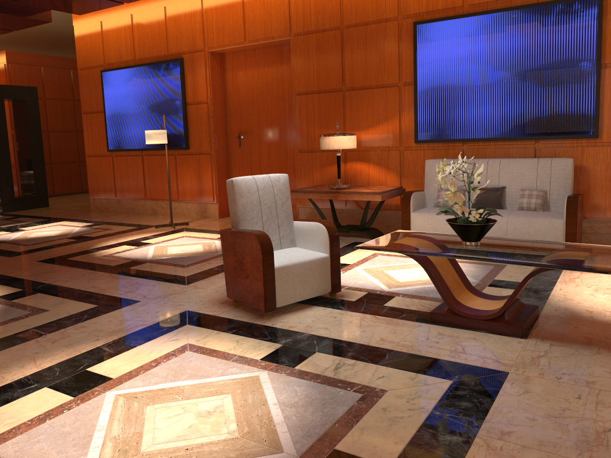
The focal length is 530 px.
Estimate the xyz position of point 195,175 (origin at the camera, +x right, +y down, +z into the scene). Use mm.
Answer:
(-1801, -528, 8651)

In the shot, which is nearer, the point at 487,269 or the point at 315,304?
the point at 315,304

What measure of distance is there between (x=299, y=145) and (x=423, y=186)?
191 centimetres

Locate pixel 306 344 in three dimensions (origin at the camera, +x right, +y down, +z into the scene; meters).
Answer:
(0.01, 0.83, 3.21)

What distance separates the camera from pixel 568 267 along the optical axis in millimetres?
2888

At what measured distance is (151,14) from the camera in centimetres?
870

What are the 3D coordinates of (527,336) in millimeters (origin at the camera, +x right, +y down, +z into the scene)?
(1349, 782, 3209)

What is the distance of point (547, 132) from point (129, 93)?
671 centimetres

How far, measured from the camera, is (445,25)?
20.3 ft

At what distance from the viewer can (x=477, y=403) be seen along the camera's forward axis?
2443mm

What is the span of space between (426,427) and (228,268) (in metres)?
2.13

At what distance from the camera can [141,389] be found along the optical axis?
2710 mm

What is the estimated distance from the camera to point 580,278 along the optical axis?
4396 mm

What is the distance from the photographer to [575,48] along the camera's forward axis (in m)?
5.50

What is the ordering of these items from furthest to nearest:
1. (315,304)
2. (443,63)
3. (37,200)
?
(37,200) > (443,63) > (315,304)

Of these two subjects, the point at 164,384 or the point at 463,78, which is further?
the point at 463,78

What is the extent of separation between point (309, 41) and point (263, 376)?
543 centimetres

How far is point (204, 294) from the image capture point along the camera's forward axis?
434cm

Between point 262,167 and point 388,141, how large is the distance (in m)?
2.37

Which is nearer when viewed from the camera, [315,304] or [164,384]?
[164,384]

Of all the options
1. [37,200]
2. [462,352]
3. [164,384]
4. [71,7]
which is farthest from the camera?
[37,200]

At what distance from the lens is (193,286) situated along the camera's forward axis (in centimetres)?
460

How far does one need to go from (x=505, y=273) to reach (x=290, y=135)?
13.9 ft
